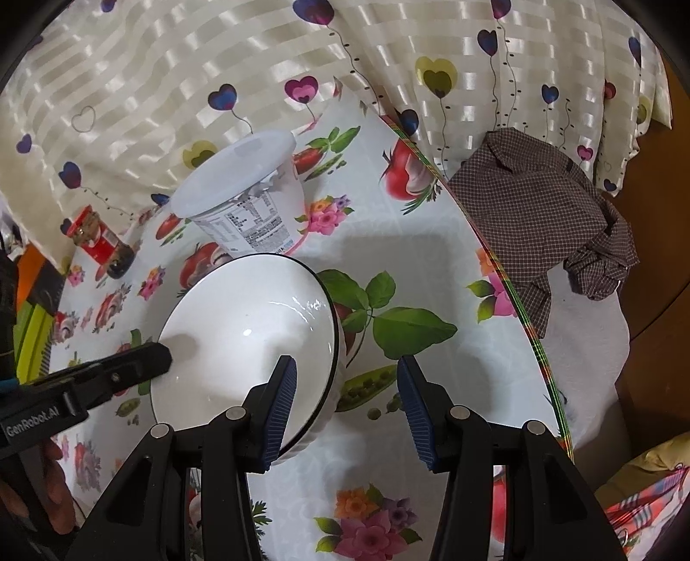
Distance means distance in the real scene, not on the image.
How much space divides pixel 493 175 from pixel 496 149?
46 mm

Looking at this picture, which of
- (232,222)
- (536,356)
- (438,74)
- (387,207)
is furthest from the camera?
(438,74)

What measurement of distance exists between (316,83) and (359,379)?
0.41 m

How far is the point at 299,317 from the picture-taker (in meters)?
0.16

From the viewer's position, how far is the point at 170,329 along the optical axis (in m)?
0.14

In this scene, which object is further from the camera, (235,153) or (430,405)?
(235,153)

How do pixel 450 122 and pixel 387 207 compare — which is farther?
pixel 450 122

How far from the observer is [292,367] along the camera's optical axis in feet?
0.37

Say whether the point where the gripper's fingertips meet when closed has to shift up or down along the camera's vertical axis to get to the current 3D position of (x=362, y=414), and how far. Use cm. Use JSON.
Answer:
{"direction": "down", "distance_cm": 3.3}

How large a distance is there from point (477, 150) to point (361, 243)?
0.33 m

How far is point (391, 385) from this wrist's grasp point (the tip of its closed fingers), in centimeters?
3.6

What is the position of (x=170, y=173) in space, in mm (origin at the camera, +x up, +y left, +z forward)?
(222, 320, 379)

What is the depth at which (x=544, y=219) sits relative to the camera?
310 millimetres

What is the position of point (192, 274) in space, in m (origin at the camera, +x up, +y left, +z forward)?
(0.022, 0.168, 0.261)

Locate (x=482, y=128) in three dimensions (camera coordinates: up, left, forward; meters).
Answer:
(0.286, -0.240, 0.348)

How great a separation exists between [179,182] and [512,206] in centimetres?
58.8

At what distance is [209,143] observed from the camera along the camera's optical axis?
0.35 metres

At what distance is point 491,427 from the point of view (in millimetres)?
68

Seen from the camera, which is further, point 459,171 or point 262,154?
point 459,171

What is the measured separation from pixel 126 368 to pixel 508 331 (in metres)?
0.21

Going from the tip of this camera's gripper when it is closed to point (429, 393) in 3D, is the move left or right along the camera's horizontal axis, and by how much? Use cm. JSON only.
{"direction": "right", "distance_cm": 3.0}

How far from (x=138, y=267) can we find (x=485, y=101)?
616 mm

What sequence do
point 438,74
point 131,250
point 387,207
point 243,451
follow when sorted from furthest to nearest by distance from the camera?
point 131,250 → point 438,74 → point 387,207 → point 243,451

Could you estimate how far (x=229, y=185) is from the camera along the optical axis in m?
0.16

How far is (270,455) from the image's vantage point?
6.7cm

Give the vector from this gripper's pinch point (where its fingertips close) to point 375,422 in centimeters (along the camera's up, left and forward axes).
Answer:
(-3.6, -1.7, 0.8)

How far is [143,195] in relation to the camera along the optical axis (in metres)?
0.40
